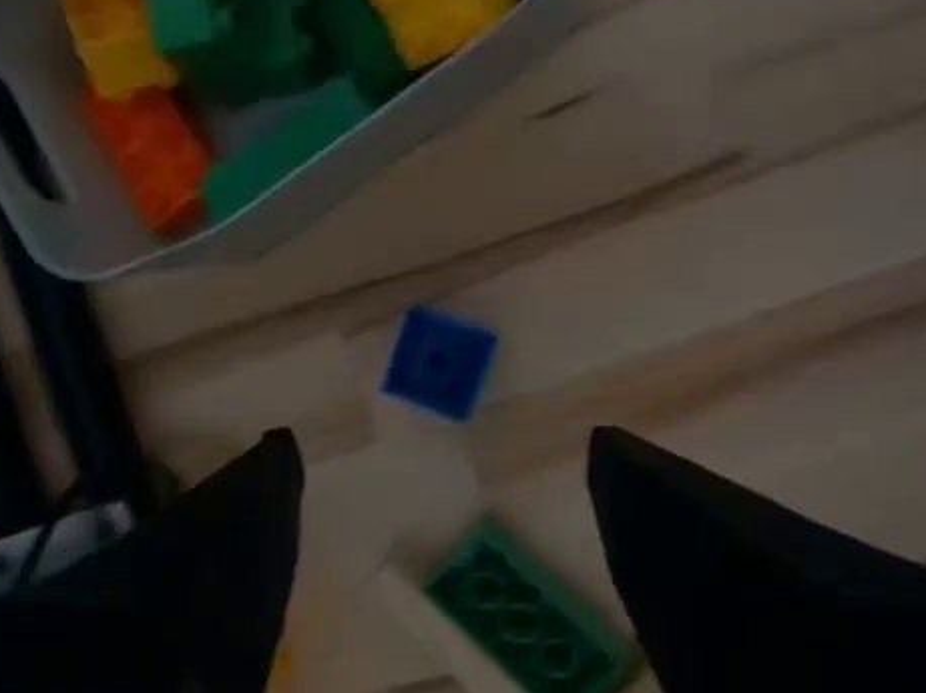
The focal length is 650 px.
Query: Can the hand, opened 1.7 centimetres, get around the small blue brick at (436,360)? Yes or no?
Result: no
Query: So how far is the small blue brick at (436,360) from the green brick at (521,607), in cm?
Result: 8.9 centimetres
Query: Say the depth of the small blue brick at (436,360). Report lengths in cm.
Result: 22.4 centimetres
